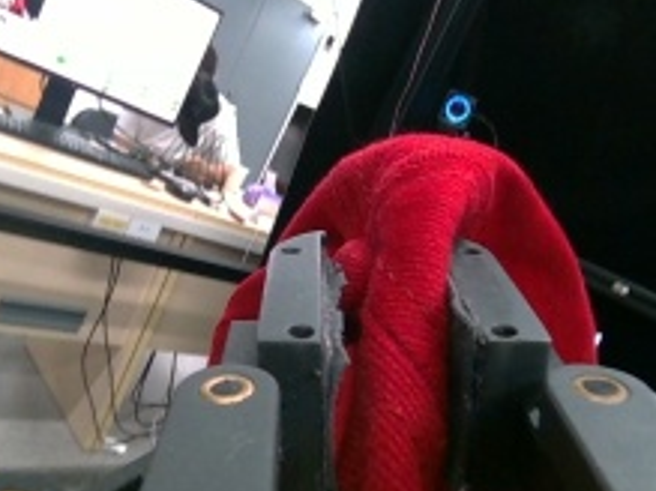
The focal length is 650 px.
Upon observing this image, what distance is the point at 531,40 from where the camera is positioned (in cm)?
139.4

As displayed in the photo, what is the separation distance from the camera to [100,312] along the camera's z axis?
1.592 metres

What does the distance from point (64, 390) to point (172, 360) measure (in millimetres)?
309

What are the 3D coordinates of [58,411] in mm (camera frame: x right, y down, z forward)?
(-767, 473, 1809)

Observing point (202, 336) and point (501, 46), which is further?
point (202, 336)

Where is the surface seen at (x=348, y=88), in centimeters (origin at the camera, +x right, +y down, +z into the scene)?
(4.7, -36.4, 150.8)

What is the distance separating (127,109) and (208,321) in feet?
2.093

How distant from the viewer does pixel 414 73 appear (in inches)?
58.79

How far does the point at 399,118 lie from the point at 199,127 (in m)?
0.854

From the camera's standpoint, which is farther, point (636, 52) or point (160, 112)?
point (160, 112)

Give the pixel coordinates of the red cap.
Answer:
(423,342)

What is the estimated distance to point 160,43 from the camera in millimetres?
1775

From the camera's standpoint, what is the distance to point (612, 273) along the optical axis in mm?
1182

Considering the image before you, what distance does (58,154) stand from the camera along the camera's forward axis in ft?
5.073

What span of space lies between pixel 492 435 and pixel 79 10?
178.1cm

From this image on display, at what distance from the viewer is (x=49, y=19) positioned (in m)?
1.590

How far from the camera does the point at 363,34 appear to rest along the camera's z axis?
1490 mm
